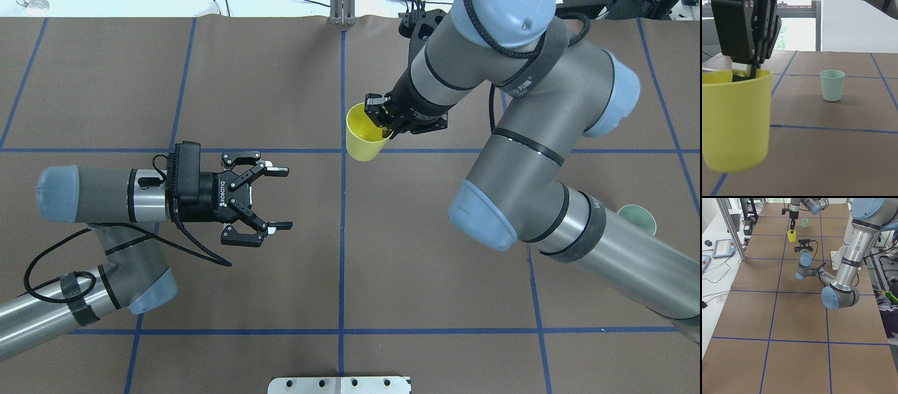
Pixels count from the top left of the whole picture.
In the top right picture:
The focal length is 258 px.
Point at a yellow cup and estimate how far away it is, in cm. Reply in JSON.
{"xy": [732, 118], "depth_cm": 24.6}
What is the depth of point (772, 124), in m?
0.680
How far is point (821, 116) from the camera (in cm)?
72.8
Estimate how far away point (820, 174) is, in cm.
50.7
